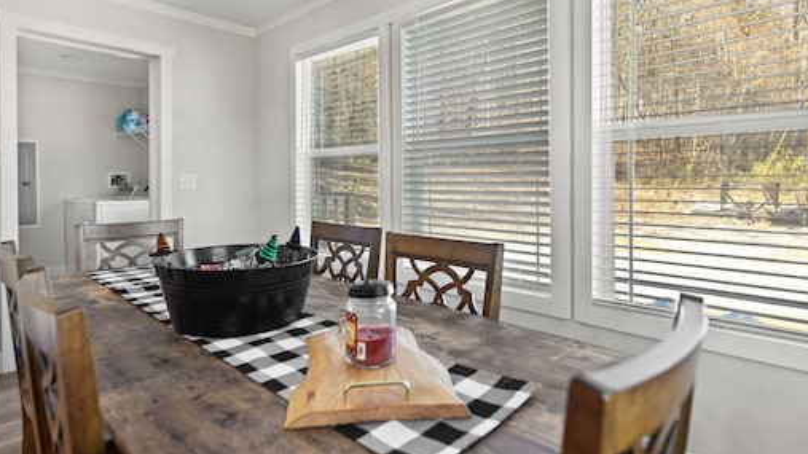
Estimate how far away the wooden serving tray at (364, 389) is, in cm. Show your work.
Endpoints: (283, 422), (468, 409)
Physical size ≈ 32.7 cm
Apparent size = √((468 - 283)² + (422 - 409)²) = 185 px
Focal length ≈ 480 px
Depth = focal length · physical size / apparent size = 480 · 32.7 / 185 = 84.8 cm
